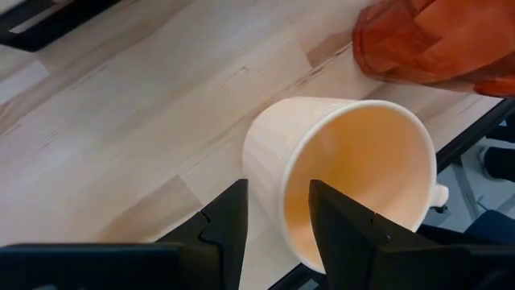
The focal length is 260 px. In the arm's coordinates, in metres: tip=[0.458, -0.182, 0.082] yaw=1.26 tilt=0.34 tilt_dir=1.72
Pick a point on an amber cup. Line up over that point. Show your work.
Amber cup: at (437, 43)
Going straight down, the gripper lands at: (235, 149)
Gap right in the picture ≈ 0.092 m
Gap up in the picture ≈ 0.066 m
Picture right, in the arm's axes = (cos(yaw), sin(yaw)) = (cos(1.26), sin(1.26)) = (0.306, 0.952)
Picture up, in the arm's axes = (-sin(yaw), cos(yaw)) = (-0.952, 0.306)
Move = gap right × picture right + gap up × picture up = 0.092 × (0.306, 0.952) + 0.066 × (-0.952, 0.306) = (-0.035, 0.108) m
Goal = tip + move = (0.458, -0.182) + (-0.035, 0.108) = (0.423, -0.074) m
Distance to move = √((-0.035)² + 0.108²) = 0.114 m
Lined up before moving (within 0.02 m)? 0.114 ≥ 0.02, so no
